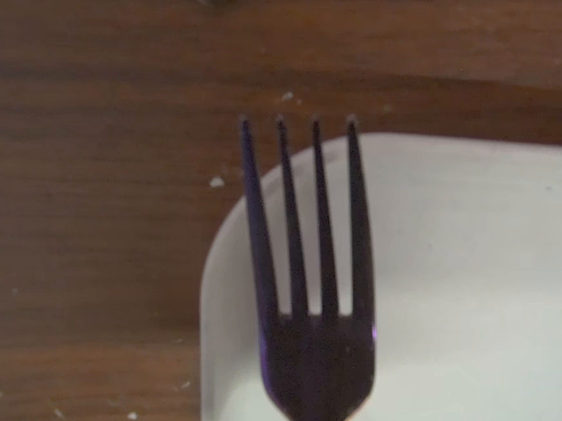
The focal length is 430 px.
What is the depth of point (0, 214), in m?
0.097
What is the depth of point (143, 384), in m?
0.113
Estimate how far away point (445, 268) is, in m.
0.103
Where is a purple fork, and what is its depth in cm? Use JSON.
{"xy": [316, 350], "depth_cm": 8.8}
